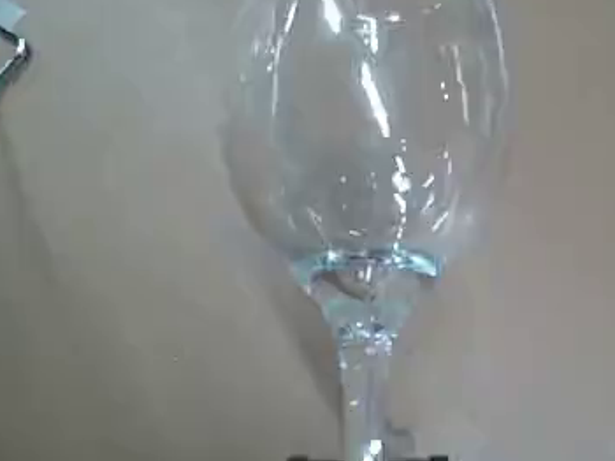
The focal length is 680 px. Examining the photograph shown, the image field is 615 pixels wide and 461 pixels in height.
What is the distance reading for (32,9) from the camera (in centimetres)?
43.5

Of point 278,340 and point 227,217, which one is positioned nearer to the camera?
point 278,340

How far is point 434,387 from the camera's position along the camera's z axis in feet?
0.994

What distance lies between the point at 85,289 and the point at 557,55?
277 mm

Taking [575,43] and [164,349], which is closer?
[164,349]

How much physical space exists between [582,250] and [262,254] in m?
0.158

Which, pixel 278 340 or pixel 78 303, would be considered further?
pixel 78 303

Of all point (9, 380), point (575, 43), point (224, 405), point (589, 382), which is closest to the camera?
point (589, 382)

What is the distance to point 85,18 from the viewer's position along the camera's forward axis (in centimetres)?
42.7

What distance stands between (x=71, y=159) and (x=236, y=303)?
12.6 cm

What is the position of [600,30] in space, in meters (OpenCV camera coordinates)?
(0.164, -0.112, 0.368)

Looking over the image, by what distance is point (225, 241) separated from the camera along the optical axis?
0.352 m

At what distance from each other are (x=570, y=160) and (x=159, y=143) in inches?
8.56

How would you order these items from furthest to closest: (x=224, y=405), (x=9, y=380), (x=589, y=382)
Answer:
(x=9, y=380), (x=224, y=405), (x=589, y=382)

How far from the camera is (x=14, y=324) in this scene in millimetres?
351

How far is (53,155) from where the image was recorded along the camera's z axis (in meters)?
0.390

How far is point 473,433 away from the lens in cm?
29.1

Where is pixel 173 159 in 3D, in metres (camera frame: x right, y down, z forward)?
(-0.069, -0.037, 0.377)

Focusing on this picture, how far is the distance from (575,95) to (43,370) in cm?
30.2

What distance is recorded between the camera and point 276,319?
1.083 feet

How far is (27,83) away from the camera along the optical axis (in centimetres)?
41.3

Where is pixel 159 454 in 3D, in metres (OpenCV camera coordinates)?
(-0.066, 0.101, 0.312)
